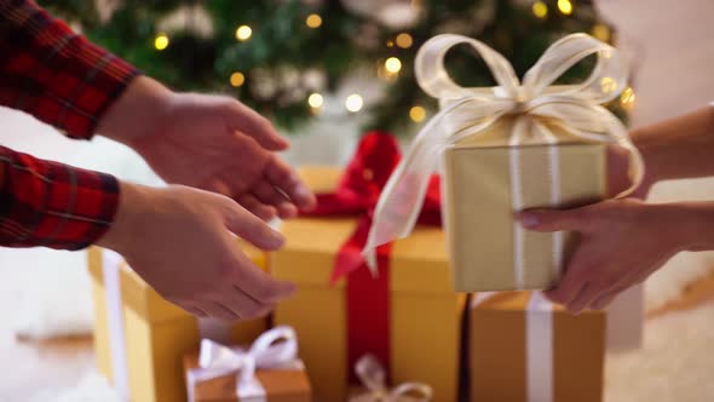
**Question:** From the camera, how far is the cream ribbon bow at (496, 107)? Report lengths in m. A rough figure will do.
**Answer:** That's 1.00m.

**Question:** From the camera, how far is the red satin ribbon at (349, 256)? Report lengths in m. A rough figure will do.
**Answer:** That's 1.22m.

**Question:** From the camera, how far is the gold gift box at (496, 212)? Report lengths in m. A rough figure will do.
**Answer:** That's 0.98m.

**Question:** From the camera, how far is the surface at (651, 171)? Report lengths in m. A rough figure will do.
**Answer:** That's 1.10m.

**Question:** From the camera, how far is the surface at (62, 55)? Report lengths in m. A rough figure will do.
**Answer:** That's 1.11m.

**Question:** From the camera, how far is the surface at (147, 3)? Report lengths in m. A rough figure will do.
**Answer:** That's 1.43m.

